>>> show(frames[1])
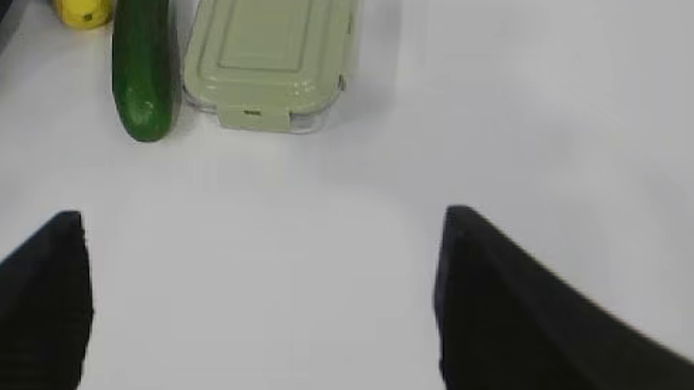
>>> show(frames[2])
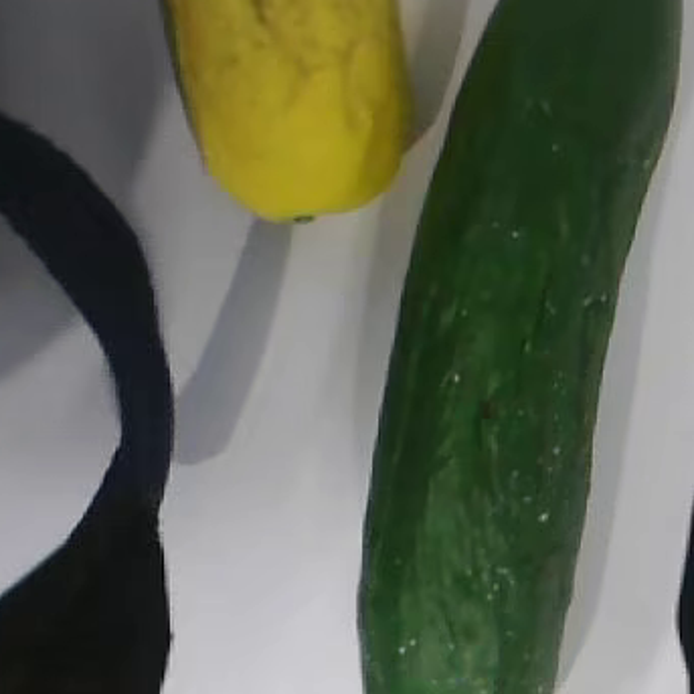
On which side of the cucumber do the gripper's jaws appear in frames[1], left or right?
Right.
